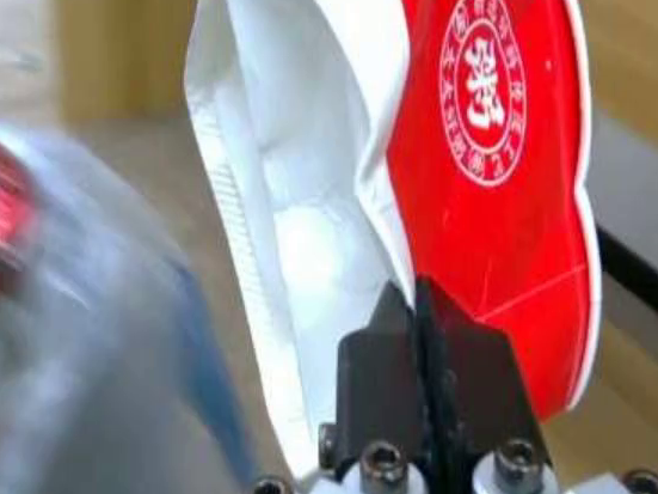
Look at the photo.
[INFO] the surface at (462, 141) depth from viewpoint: 6.3 inches
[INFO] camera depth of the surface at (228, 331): 30.5 inches
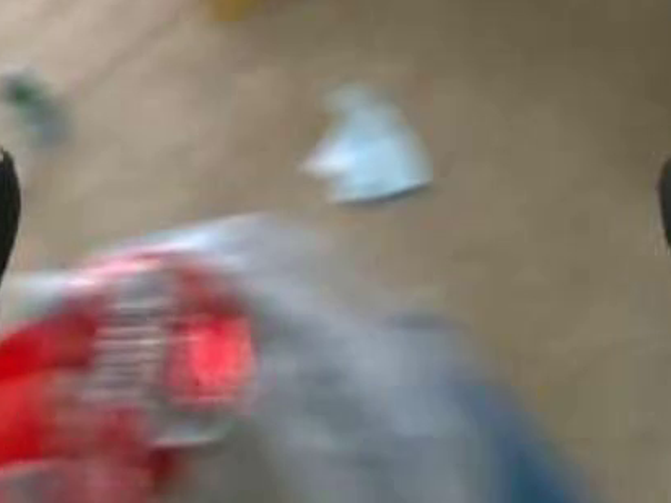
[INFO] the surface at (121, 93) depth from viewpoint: 39.6 inches
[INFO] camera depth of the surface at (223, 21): 42.6 inches
